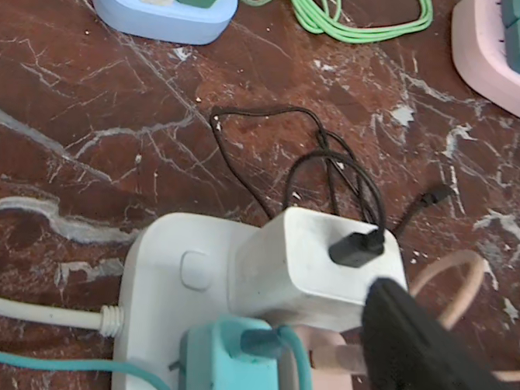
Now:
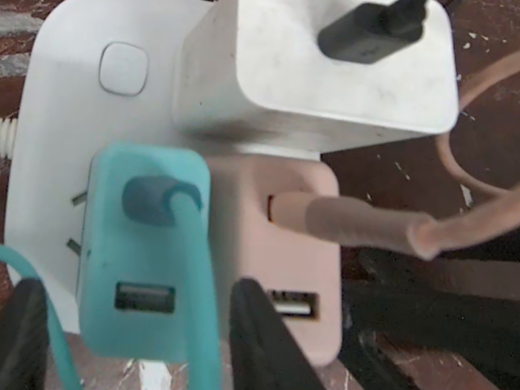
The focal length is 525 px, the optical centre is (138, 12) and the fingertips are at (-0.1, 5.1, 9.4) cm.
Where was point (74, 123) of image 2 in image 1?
[166, 309]
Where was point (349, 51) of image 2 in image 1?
[346, 260]
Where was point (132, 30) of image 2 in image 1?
[200, 243]
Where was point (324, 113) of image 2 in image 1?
[337, 297]
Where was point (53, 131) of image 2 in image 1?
[153, 315]
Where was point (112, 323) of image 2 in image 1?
out of view
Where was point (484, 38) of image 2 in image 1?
[424, 255]
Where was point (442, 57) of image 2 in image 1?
[395, 265]
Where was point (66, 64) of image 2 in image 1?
[158, 267]
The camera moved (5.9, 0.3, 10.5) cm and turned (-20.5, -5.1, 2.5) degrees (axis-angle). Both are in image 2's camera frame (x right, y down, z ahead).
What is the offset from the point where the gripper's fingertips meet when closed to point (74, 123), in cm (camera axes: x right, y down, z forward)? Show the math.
Same point in image 1: (166, 309)
Lens distortion: small
Without the rotation = (166, 309) rotated by (20.5, 5.1, -2.5) degrees = (215, 94)
Disparity in x = 215 - 74 = 141 px
Pixels from centre = 215 - 138 = 77 px
Depth = (focal length · move right - pixels from centre · move ahead) / disparity = (525 · 5.9 - 77 · 10.5) / 141 = (3097.5 - 808.5) / 141 = 2289 / 141 = 16.2 cm
Right of the camera ≈ -2.0 cm
Down from the camera ≈ 3.2 cm
Offset = (right, down, depth) - fingertips = (-2.0, 3.2, 16.2) - (-0.1, 5.1, 9.4) = (-1.9, -1.9, 6.8) cm
Between the fingers? no
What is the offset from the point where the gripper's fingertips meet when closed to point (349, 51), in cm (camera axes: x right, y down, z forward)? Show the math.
Same point in image 1: (346, 260)
Lens distortion: small, but non-square pixels can throw off triangulation
Estimated depth ≈ 11.4 cm
Right of the camera = (x - centre x) · depth / focal length = (349 - 138) · 11.4 / 525 = 4.6 cm
Down from the camera = (y - centre y) · depth / focal length = (51 - 12) · 11.4 / 525 = 0.8 cm
Offset = (right, down, depth) - fingertips = (4.6, 0.8, 11.4) - (-0.1, 5.1, 9.4) = (4.7, -4.3, 2.0) cm
Between the fingers? no
